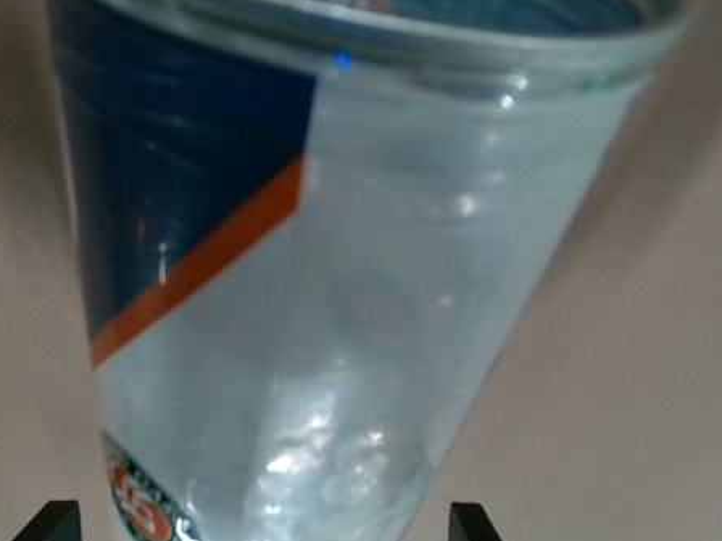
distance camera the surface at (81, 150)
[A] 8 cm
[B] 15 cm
A
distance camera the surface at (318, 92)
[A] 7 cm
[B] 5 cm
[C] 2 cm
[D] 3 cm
A
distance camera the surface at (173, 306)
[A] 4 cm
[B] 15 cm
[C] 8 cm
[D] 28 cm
C
